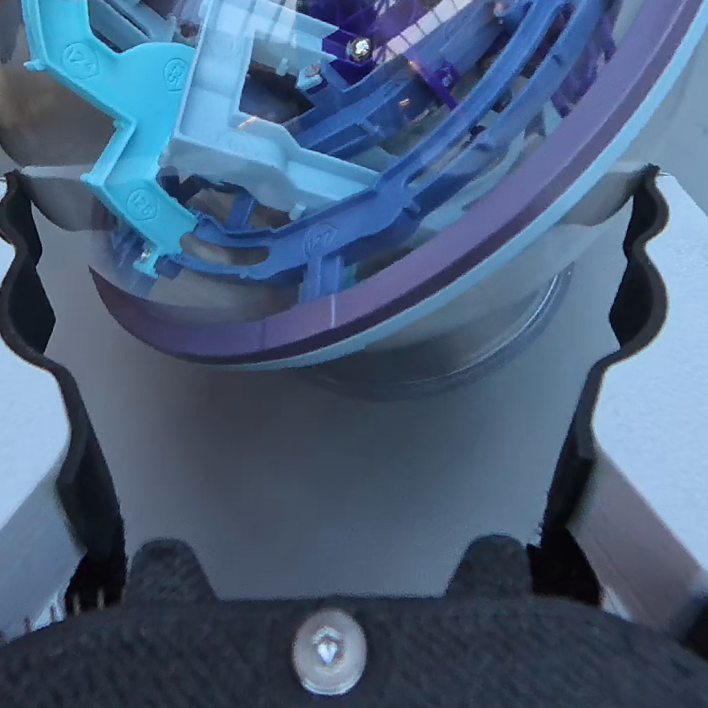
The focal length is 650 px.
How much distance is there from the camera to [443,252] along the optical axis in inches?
3.55

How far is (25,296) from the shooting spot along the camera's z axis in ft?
0.319

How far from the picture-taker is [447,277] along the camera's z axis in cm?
9.1

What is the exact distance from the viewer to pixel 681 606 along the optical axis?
0.068 m

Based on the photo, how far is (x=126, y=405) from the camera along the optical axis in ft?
0.715

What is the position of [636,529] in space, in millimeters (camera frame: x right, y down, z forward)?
(28, 16, 71)

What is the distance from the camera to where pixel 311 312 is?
0.098 meters

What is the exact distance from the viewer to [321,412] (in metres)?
0.200

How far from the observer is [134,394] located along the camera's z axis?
8.63 inches

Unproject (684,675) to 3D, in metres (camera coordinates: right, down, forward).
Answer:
(0.025, 0.023, 0.056)

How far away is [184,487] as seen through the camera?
0.658 feet
